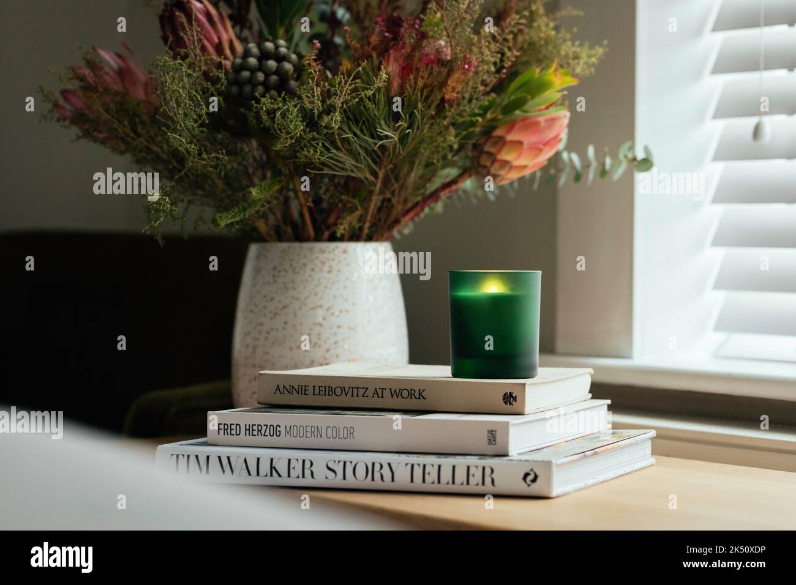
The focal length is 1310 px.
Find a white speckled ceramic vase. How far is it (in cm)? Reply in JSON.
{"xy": [313, 310], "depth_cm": 130.6}
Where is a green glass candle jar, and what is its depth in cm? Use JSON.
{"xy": [494, 323], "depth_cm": 114.3}
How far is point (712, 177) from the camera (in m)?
1.387
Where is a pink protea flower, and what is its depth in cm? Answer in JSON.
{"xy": [105, 90], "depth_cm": 127.9}
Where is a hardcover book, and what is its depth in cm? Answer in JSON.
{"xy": [418, 470], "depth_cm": 107.0}
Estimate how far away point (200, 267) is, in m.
1.749
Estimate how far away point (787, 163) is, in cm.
132.3
